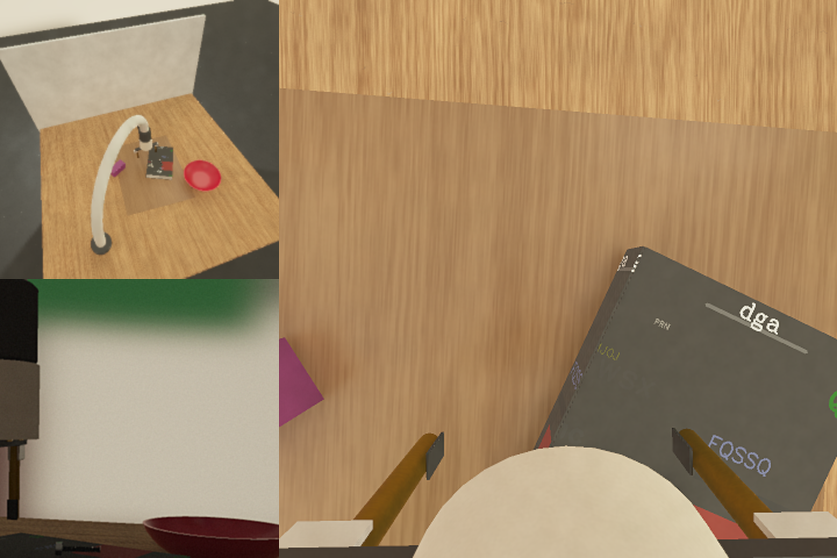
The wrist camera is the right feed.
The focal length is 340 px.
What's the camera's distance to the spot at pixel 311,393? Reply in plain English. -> The scene depth at the spot at pixel 311,393 is 18.1 cm.
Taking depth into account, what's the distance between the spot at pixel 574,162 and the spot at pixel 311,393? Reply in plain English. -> The Euclidean distance from the spot at pixel 574,162 to the spot at pixel 311,393 measures 19.1 cm.
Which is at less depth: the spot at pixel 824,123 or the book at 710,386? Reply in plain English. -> Of the spot at pixel 824,123 and the book at 710,386, the lower depth value goes to the book at 710,386.
